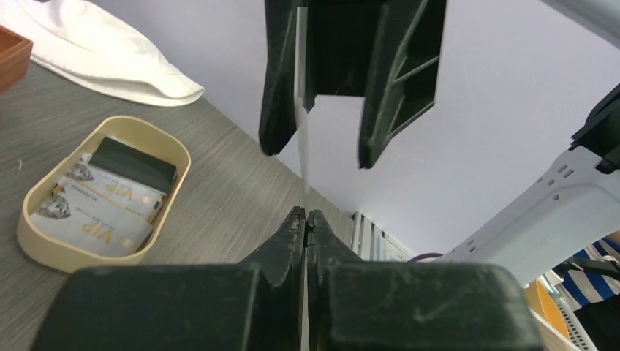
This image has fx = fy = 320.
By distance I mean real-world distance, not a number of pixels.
- pixel 425,252 → pixel 539,82 length: 15 inches.
- depth of pixel 346,40: 7 inches.
- pixel 439,200 observed depth: 25 inches.
- distance camera to pixel 425,252: 28 inches.
- pixel 539,82 depth: 20 inches.
